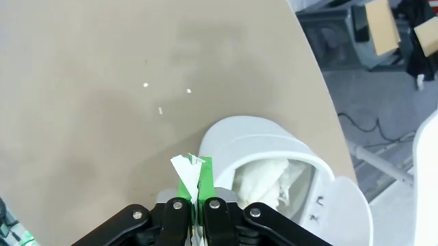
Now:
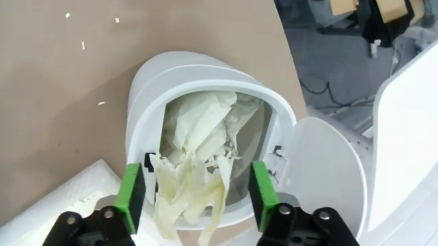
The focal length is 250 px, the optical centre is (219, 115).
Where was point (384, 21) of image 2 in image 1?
[426, 55]
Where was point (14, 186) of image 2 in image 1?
[87, 220]
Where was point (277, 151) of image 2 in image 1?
[319, 201]
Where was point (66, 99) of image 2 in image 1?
[144, 153]
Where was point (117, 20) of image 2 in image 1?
[189, 90]
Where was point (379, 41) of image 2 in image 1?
[422, 76]
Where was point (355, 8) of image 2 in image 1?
[397, 45]
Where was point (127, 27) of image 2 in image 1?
[196, 96]
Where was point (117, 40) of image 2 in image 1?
[188, 107]
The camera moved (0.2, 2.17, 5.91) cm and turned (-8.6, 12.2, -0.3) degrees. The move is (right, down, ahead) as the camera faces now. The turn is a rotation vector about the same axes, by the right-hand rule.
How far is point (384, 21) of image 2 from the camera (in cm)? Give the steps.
Same point in image 1: (426, 55)
Lens distortion: too large to triangulate
Estimated depth ≈ 89.6 cm
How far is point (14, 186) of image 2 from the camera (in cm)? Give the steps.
Same point in image 1: (87, 220)
Lens distortion: too large to triangulate
Estimated depth ≈ 25.8 cm
